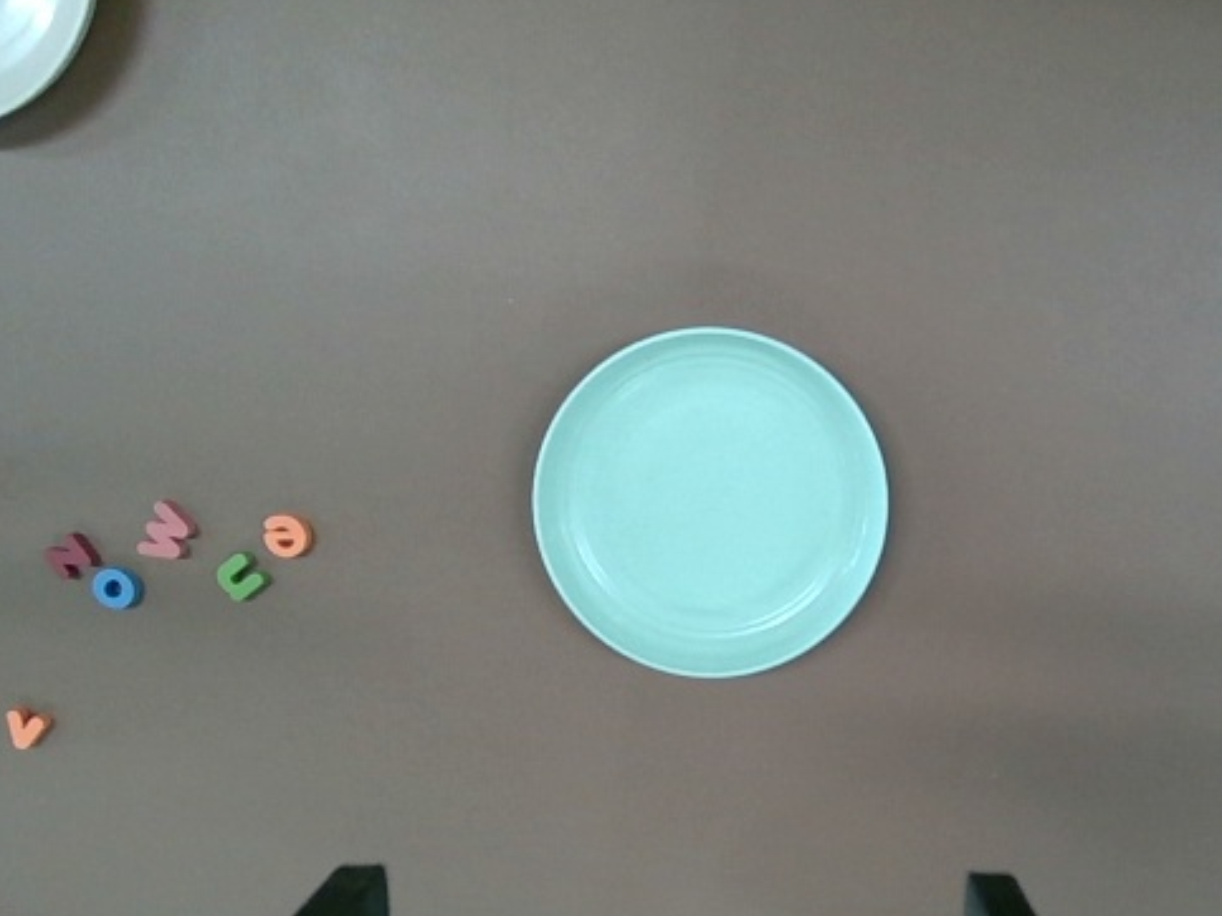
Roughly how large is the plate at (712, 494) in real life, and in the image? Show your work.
Actual size ≈ 19.8 cm
Edge pixels: (535, 502), (886, 502)
Apparent size = 886 - 535 = 351 px
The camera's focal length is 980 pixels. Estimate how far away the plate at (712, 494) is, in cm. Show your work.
Depth = focal length × actual size / apparent size = 980 × 19.8 / 351 = 55.3 cm
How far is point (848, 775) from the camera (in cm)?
60.4
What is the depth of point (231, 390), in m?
0.566
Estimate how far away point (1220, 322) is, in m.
0.544
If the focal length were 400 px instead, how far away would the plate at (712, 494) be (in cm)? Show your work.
Depth = focal length × actual size / apparent size = 400 × 19.8 / 351 = 22.6 cm
